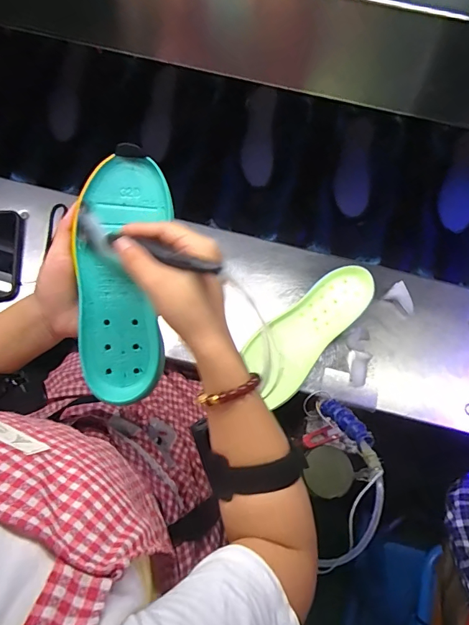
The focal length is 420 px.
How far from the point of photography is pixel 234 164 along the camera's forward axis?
79.2 cm

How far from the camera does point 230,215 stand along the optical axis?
791 millimetres

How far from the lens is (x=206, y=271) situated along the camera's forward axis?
11.60 inches

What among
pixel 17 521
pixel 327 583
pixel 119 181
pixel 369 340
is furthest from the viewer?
pixel 327 583

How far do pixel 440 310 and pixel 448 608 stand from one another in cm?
49.9

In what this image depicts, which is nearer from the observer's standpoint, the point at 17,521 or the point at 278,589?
the point at 17,521

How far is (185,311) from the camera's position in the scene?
1.001ft

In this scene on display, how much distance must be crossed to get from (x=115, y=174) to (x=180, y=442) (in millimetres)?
370

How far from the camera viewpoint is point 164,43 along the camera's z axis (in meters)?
0.523

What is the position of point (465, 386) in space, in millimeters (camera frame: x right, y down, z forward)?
(366, 118, 662)

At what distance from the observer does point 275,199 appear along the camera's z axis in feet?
2.695

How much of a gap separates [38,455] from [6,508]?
0.051 m

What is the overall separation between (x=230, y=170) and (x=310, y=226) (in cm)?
18.7

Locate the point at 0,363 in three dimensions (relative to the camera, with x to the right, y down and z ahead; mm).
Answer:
(-226, 50, 404)

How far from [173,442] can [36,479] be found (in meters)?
0.337

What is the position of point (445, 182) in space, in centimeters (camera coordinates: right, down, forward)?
(38.5, -23.7, 76.2)

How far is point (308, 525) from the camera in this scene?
32.2cm

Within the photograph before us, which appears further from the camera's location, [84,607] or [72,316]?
[72,316]

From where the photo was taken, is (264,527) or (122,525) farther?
(264,527)

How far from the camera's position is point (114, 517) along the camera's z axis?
266 mm

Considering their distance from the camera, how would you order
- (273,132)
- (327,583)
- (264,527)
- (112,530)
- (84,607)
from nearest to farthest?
1. (84,607)
2. (112,530)
3. (264,527)
4. (273,132)
5. (327,583)

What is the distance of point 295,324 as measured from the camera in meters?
0.651

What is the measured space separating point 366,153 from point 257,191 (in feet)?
0.721
